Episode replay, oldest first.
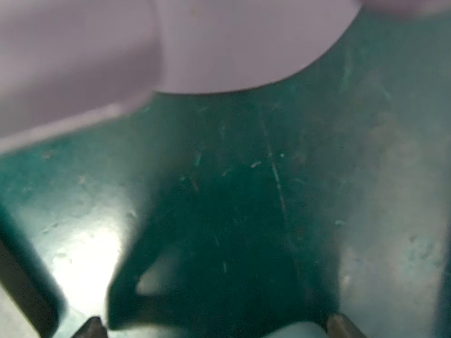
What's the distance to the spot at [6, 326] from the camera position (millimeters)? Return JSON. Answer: {"value_mm": 92}
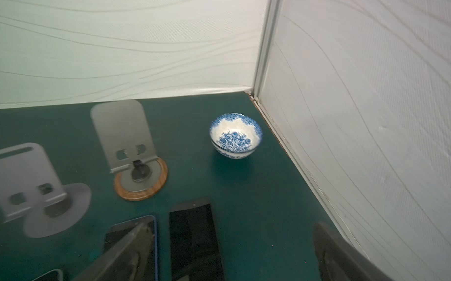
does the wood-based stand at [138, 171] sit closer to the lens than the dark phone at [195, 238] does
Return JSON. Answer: {"value": false}
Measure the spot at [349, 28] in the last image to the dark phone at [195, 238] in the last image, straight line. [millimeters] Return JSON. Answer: {"value_mm": 432}
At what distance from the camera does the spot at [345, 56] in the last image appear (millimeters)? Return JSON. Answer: {"value_mm": 305}
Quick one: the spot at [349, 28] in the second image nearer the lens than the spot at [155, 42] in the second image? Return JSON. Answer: {"value": true}
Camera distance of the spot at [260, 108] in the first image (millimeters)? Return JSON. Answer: {"value_mm": 78}
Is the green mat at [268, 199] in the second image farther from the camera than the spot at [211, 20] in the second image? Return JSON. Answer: {"value": false}
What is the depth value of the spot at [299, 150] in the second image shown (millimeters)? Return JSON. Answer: {"value_mm": 452}
